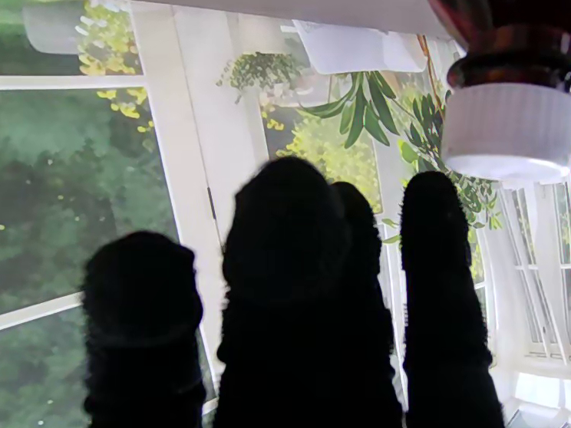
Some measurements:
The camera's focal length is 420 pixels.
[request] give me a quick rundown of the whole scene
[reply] Several dark, fuzzy-edged gripper fingers rise from the bottom of the frame, nearly in silhouette. Behind them is a bright, tilted view of white-framed windows with greenery and hanging plants. Part of a dark reddish-brown bottle pokes in at the top right.
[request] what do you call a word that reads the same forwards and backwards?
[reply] It's called a palindrome.
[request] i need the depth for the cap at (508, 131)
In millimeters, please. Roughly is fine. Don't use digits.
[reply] Ninety-two millimetres.
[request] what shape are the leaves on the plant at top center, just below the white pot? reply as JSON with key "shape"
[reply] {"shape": "long and pointed"}
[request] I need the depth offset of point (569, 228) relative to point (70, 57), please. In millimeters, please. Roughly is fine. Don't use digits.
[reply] Six hundred fifty-three millimetres.
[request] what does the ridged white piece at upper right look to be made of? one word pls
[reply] Plastic
